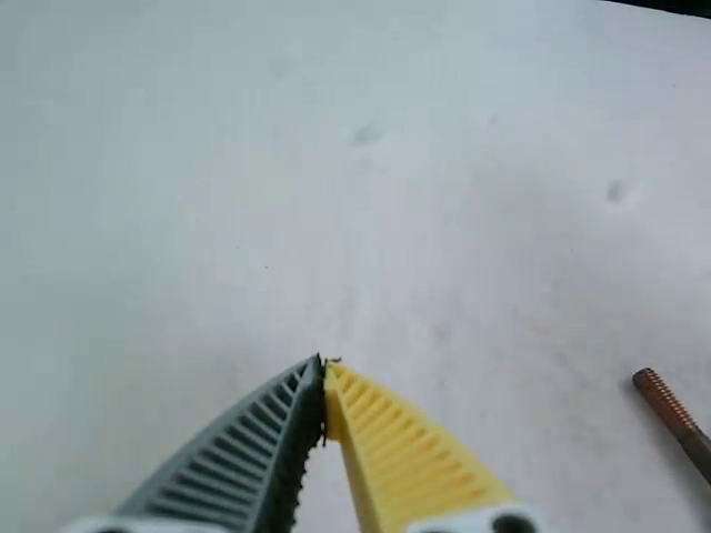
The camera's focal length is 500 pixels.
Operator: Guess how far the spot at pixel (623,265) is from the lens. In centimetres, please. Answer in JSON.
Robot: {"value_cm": 23.6}
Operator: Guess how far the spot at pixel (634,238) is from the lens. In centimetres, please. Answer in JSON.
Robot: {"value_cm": 24.5}
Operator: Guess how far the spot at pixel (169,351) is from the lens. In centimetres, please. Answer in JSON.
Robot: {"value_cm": 23.6}
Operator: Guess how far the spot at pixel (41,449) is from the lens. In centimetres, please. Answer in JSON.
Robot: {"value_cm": 21.4}
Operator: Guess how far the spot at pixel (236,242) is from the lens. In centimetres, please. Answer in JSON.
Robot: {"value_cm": 26.9}
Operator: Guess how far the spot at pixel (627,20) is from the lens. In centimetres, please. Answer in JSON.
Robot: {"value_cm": 35.6}
